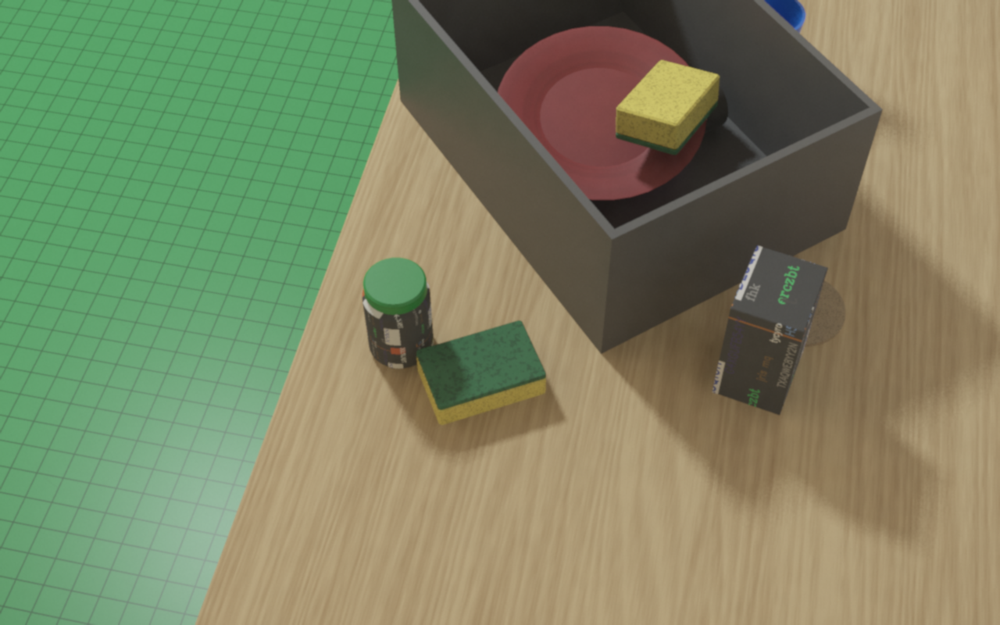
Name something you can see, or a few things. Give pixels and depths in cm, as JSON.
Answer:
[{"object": "sponge", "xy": [480, 372], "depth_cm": 124.0}, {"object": "plate", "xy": [583, 103], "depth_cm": 139.2}]

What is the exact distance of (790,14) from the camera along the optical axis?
1459 millimetres

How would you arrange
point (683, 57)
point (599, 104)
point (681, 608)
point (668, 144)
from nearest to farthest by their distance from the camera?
point (681, 608) < point (668, 144) < point (599, 104) < point (683, 57)

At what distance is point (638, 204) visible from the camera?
140.0 cm

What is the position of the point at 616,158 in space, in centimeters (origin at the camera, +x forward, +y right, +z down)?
(136.0, 11.7, -15.4)

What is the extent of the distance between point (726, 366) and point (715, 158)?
30.2cm

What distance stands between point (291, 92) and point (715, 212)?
166.8 cm

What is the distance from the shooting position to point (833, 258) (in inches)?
53.53

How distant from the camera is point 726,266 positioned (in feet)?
4.270

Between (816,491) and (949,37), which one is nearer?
(816,491)

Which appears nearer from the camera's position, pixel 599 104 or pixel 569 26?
pixel 599 104

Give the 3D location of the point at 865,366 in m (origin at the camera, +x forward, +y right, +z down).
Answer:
(1.280, 0.345, 0.051)

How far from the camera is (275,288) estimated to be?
2.426m

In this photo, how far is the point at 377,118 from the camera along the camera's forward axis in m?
2.681

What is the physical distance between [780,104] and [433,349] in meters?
0.441

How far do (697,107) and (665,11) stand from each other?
22.6 centimetres

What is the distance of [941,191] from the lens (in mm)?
1413

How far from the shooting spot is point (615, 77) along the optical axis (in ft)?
4.614
